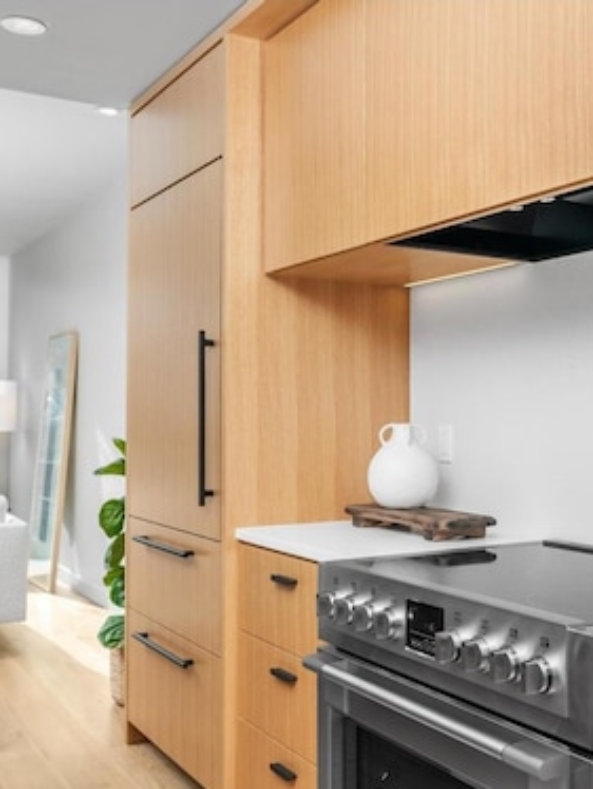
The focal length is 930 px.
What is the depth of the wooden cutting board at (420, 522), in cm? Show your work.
Edges: (349, 518), (494, 526)
Actual span ≈ 37.2 cm
Span in the image = √((494 − 349)² + (526 − 518)²) = 145 px
Distance from the camera = focal length × actual span ÷ span in the image = 930 × 37.2 ÷ 145 = 238.6 cm
